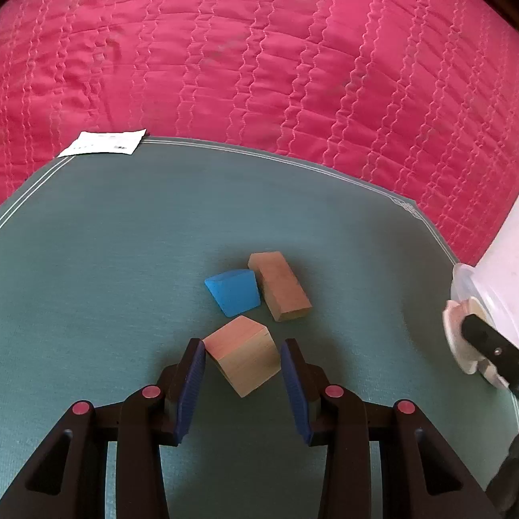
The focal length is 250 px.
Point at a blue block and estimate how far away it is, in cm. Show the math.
Pixel: (233, 289)
Endpoints: (215, 299), (256, 285)
Span in pixels = sqrt((256 - 215)^2 + (299 - 285)^2) = 43 px
Actual span ≈ 3.2 cm
Distance = focal length * actual span / span in pixels = 250 * 3.2 / 43 = 18.6 cm
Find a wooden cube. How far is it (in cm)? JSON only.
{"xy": [242, 346], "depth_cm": 11.7}
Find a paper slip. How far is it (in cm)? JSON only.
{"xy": [89, 143], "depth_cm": 32.6}
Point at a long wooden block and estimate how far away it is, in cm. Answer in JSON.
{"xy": [286, 300], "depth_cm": 17.8}
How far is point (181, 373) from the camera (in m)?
0.09
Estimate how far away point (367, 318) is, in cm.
20.2
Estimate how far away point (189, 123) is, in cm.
38.9
